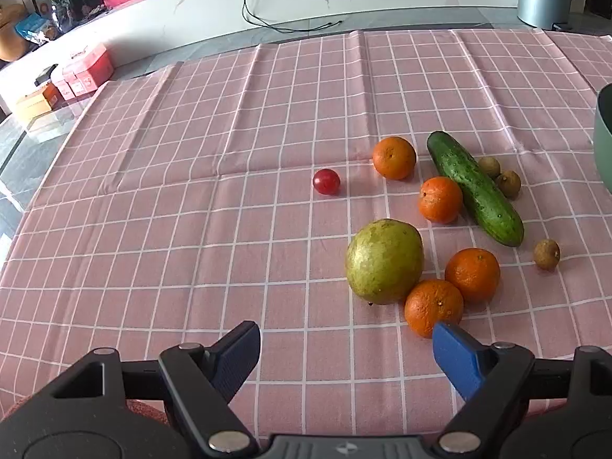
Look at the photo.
Would a finger opening of 1 in be too small for the large green pear-like fruit near 386,252? Answer yes or no. yes
The large green pear-like fruit near 386,252 is where the cucumber has to end up. Which way does it move, left or right? left
For a robot that picked up the cucumber, which way would it carry it to reach the pink checked cloth near 179,218, left or right in the frame? left
Which way along the image's horizontal axis does the cucumber need to go to meet the small red tomato near 327,181? Reply with left or right. left
